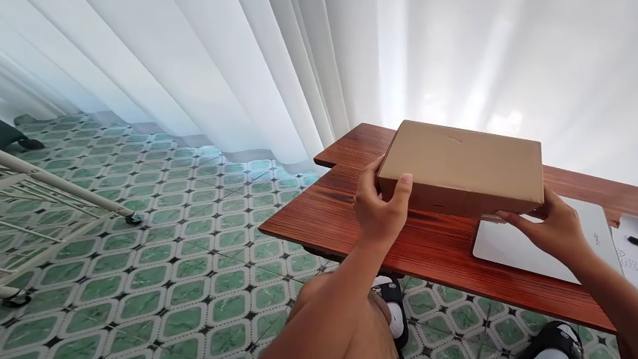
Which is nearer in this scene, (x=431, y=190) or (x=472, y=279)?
(x=472, y=279)

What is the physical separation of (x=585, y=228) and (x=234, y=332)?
39.61 inches

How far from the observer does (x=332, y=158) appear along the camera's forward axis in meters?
0.621

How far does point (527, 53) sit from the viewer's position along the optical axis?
382mm

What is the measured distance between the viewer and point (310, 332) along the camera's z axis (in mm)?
255

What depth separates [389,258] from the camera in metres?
0.360

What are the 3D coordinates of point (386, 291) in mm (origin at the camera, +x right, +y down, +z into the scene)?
(177, 449, 658)

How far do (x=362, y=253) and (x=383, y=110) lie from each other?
1.982 feet

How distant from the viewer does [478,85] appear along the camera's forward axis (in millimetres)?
484

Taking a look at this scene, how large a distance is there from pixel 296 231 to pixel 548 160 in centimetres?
63.8

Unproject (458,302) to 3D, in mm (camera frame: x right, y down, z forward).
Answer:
(423, 546, 625)

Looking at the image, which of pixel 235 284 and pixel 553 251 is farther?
pixel 235 284

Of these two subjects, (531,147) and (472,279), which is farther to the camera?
(472,279)

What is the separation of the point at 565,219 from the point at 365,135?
22.92 inches

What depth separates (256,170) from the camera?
1400 millimetres

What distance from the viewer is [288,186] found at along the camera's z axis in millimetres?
1274

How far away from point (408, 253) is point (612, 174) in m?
0.624

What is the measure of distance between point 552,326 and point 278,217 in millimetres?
913

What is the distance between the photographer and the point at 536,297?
0.229 metres

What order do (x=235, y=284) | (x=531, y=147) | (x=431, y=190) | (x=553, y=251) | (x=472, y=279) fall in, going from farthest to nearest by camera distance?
1. (x=235, y=284)
2. (x=431, y=190)
3. (x=472, y=279)
4. (x=531, y=147)
5. (x=553, y=251)

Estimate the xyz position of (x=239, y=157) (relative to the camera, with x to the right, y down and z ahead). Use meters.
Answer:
(-0.319, -0.117, 1.337)

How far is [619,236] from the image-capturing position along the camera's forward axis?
0.259 m

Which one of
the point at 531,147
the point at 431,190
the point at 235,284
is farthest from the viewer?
the point at 235,284
